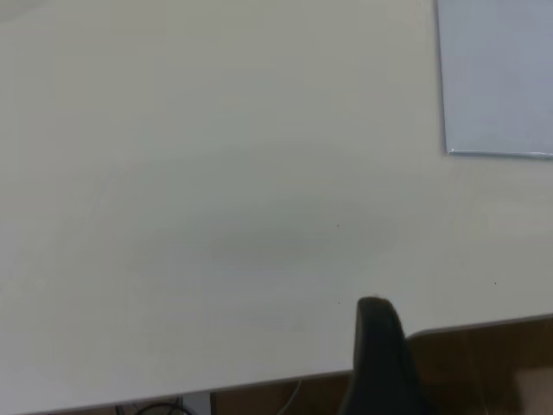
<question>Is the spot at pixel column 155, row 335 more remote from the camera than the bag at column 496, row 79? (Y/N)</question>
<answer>N</answer>
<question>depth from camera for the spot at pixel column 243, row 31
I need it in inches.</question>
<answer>That's 24.2 in.</answer>
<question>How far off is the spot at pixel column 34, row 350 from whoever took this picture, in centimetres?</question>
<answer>Its depth is about 46.4 cm.</answer>
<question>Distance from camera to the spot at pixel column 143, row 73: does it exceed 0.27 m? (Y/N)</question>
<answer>Y</answer>
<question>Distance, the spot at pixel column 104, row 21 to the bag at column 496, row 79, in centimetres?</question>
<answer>Straight line: 44.9 cm.</answer>
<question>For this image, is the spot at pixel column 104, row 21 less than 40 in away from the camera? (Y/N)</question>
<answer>Y</answer>
